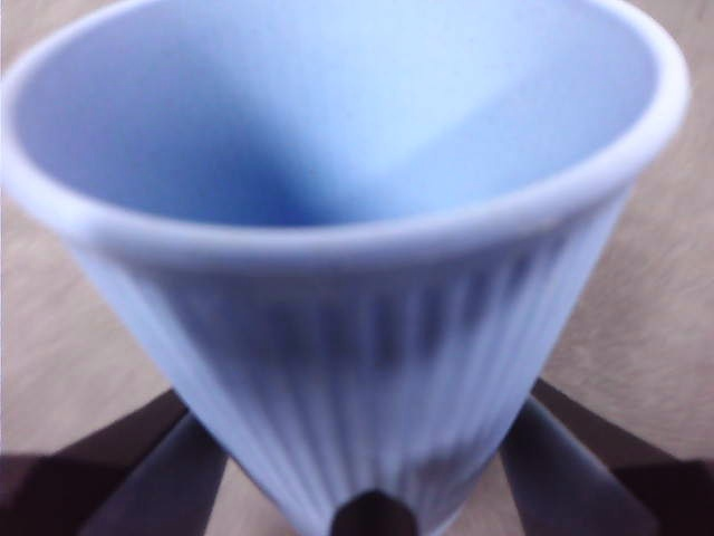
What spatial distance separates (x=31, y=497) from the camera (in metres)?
0.070

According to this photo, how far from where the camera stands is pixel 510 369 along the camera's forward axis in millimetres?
73

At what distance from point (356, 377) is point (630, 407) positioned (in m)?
0.149

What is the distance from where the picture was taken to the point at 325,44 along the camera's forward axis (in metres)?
0.104

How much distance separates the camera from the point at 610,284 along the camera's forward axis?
0.196 metres

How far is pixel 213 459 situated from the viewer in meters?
0.107

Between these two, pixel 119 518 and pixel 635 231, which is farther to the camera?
pixel 635 231

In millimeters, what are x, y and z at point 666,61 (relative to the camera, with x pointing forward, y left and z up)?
(66, -39, 27)

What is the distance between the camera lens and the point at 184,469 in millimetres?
97

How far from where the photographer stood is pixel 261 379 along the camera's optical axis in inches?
2.49

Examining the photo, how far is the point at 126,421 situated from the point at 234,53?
7.4cm

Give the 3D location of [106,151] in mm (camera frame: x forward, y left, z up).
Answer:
(82, 42, 19)

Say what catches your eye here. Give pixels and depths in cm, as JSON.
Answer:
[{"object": "cup", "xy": [357, 280], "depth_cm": 5.2}]

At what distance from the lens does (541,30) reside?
8.6cm

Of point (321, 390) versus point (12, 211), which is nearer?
point (321, 390)

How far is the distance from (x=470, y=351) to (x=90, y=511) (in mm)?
69

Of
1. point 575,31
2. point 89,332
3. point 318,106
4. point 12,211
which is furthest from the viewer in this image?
point 12,211
